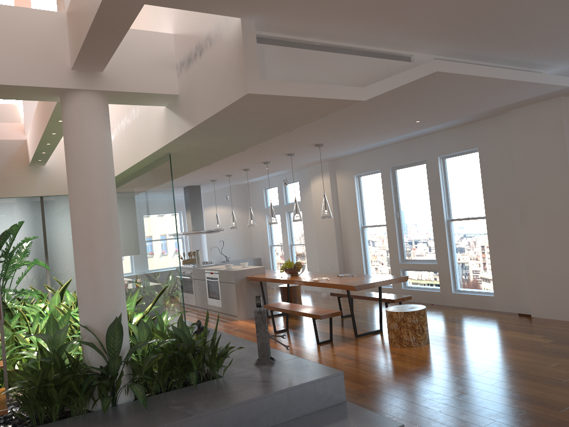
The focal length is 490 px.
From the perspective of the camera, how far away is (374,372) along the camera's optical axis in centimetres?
475

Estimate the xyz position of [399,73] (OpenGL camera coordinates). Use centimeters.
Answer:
(86, 104, -367)

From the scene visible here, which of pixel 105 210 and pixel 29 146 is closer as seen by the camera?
pixel 105 210

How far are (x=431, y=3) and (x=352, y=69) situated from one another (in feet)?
2.28

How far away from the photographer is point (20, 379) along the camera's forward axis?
3239mm

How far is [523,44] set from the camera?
151 inches

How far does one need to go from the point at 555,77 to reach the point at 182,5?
3.56 meters

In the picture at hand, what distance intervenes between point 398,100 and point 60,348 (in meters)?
3.43

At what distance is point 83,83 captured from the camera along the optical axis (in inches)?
136

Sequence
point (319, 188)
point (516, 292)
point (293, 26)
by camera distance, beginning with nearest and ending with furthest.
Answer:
point (293, 26) < point (516, 292) < point (319, 188)

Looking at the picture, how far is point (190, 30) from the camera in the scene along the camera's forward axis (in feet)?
11.5

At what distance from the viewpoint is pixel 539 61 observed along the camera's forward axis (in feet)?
14.2

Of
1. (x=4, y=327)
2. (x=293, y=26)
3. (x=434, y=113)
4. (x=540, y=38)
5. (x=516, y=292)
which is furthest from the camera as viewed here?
(x=516, y=292)

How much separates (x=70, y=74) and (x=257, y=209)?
31.4ft

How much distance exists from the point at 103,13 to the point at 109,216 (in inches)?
56.2

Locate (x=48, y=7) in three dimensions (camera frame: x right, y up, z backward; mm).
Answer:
(-4154, 3625, -8678)

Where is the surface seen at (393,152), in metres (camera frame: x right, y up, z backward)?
(1.89, 1.05, -8.51)

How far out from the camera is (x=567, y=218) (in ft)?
19.4

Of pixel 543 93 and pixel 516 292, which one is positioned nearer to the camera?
pixel 543 93

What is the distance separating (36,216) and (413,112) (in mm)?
5463

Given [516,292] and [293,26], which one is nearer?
[293,26]

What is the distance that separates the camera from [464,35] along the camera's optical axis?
350 cm

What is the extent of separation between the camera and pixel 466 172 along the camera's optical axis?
740cm
